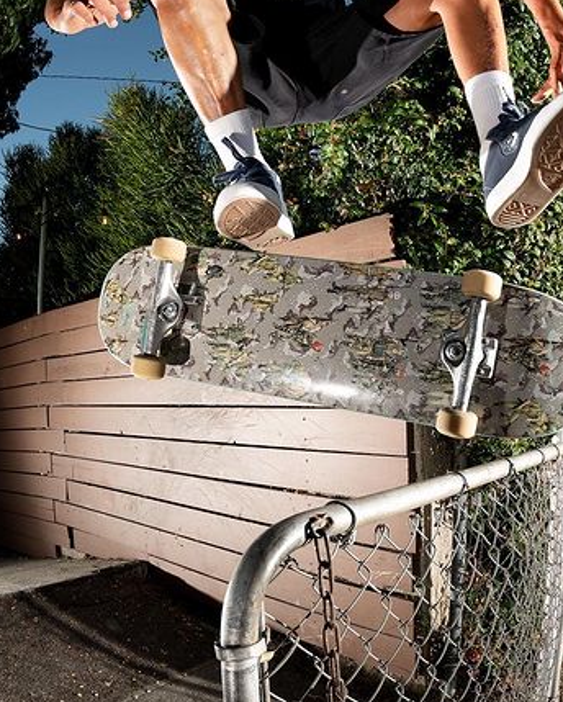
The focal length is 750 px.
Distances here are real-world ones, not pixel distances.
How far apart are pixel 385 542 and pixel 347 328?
117cm

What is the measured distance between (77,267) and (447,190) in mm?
3593

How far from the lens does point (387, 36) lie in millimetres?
2315

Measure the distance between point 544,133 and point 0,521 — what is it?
22.2 ft

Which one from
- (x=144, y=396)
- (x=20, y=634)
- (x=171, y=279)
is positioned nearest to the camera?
(x=171, y=279)

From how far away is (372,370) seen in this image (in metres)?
2.19

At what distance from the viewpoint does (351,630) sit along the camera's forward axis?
10.2ft

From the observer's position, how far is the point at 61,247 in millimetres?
6053

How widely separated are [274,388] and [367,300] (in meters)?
0.40

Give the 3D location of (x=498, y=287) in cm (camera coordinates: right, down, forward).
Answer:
(54, -15, 184)

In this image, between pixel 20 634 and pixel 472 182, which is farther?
pixel 20 634

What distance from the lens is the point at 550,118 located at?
1.81 metres

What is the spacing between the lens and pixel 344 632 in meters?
2.93

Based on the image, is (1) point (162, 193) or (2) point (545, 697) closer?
(2) point (545, 697)

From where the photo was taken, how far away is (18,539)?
681 centimetres

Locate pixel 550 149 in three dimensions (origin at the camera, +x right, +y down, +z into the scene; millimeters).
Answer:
(673, -496, 1889)

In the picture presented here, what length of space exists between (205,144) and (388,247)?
1.98 metres

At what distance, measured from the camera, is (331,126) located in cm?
299

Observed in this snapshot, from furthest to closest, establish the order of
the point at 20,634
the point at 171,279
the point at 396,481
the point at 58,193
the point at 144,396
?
the point at 58,193 → the point at 144,396 → the point at 20,634 → the point at 396,481 → the point at 171,279

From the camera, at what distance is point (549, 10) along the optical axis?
224 cm

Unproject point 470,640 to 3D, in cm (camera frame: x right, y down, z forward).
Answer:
(75, 115, 282)

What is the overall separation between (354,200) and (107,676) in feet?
8.01
